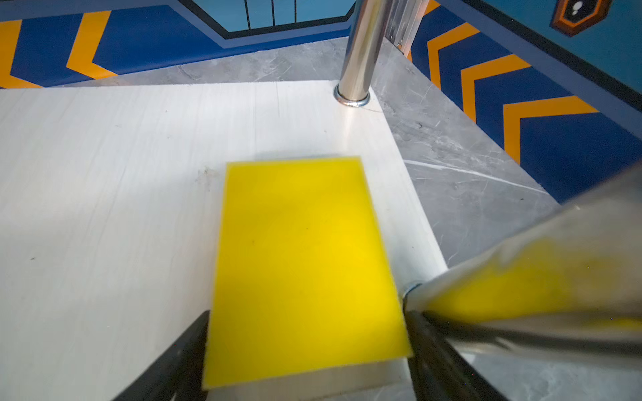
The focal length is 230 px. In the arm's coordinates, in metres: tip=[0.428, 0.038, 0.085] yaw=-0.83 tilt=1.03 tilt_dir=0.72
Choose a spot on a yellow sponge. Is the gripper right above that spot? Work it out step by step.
Yellow sponge: pixel (306, 309)
Where the gripper would land: (310, 322)
Error right in the picture ~ -0.002 m
Error up in the picture ~ 0.002 m
Picture right, in the arm's axes = (cos(yaw), sin(yaw)) = (cos(-0.83), sin(-0.83)) = (0.675, -0.738)
Picture up, in the arm's axes = (-sin(yaw), cos(yaw)) = (0.738, 0.675)
Move = error right * picture right + error up * picture up = -0.002 * (0.675, -0.738) + 0.002 * (0.738, 0.675) = (0.000, 0.003) m
New position = tip + move = (0.428, 0.038) + (0.000, 0.003) = (0.428, 0.041) m
Length of the move = sqrt(0.000**2 + 0.003**2) = 0.003 m
Lined up (within 0.02 m)? 0.003 < 0.02, so yes
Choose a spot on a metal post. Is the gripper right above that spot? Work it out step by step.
Metal post: pixel (351, 92)
Where the gripper would land: (310, 322)
Error right in the picture ~ 0.032 m
Error up in the picture ~ 0.150 m
Picture right, in the arm's axes = (cos(yaw), sin(yaw)) = (cos(-0.83), sin(-0.83)) = (0.675, -0.738)
Picture up, in the arm's axes = (-sin(yaw), cos(yaw)) = (0.738, 0.675)
Move = error right * picture right + error up * picture up = 0.032 * (0.675, -0.738) + 0.150 * (0.738, 0.675) = (0.132, 0.078) m
New position = tip + move = (0.428, 0.038) + (0.132, 0.078) = (0.560, 0.116) m
Length of the move = sqrt(0.132**2 + 0.078**2) = 0.153 m
Lined up (within 0.02 m)? 0.153 >= 0.02, so no
